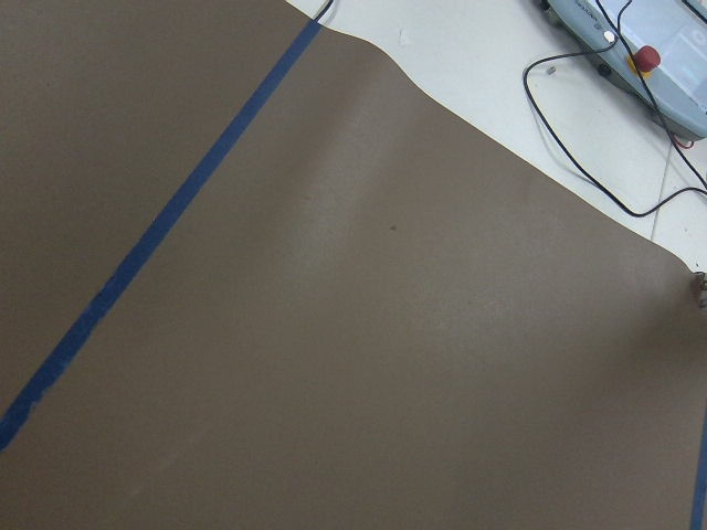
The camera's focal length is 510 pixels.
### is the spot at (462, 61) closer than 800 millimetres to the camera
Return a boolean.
true

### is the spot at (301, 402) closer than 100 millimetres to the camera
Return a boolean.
false

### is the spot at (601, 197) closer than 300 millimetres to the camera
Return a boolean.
false

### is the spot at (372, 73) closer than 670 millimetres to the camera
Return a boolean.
true

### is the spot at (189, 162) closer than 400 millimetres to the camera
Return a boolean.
true

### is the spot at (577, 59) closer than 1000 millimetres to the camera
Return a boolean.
true

